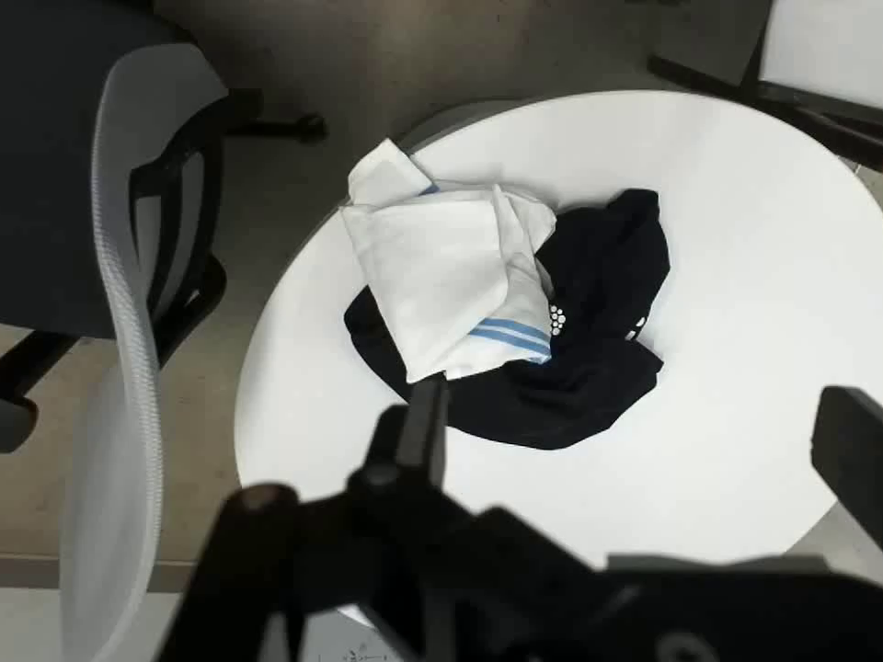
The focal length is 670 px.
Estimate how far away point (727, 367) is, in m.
0.887
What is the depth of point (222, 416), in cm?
179.3
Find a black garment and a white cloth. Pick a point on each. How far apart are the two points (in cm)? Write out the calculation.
Black garment: at (544, 404), depth ≈ 79.8 cm
White cloth: at (435, 271), depth ≈ 69.6 cm
Difference across the image ≈ 19.0 cm
Depth difference = 79.8 - 69.6 = 10.2 cm
Straight-line distance = sqrt(difference across the image^2 + depth difference^2) = sqrt(19.0^2 + 10.2^2) = 21.6 cm
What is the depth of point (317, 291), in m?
0.749
